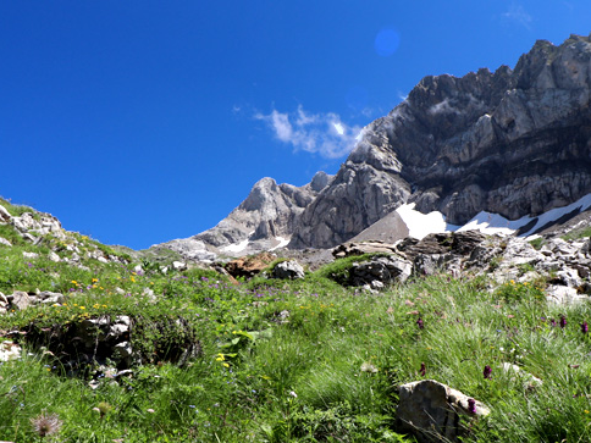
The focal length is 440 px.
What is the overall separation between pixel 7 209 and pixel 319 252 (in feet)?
123

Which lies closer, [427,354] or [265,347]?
[427,354]

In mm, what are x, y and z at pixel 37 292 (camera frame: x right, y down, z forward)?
(-5853, 1636, 9828)

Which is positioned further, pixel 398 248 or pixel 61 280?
pixel 398 248

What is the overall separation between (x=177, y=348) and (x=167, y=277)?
20.6 feet

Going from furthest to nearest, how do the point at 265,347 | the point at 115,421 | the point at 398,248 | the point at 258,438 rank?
the point at 398,248 > the point at 265,347 > the point at 115,421 > the point at 258,438

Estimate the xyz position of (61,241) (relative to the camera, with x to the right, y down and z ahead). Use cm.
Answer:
(-1003, 90, 1865)

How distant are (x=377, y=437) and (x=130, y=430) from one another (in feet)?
9.85

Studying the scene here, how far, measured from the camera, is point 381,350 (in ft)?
19.0

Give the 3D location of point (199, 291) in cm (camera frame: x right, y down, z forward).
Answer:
(-251, 186, 1135)

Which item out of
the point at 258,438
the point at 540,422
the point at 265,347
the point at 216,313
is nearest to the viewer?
the point at 540,422

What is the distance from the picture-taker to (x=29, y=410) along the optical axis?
15.9ft

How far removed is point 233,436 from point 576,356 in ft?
12.0

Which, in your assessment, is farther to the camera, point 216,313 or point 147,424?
point 216,313

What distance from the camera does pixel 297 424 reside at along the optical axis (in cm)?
464

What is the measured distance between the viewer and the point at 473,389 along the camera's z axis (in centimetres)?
417

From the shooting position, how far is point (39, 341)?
6998 mm

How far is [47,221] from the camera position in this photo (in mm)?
21644

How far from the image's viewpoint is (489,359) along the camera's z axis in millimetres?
4635

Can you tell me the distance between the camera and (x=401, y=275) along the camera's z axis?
16717mm

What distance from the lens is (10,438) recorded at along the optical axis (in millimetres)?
4327

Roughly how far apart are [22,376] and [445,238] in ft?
68.4

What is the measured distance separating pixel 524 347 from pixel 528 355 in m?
0.16
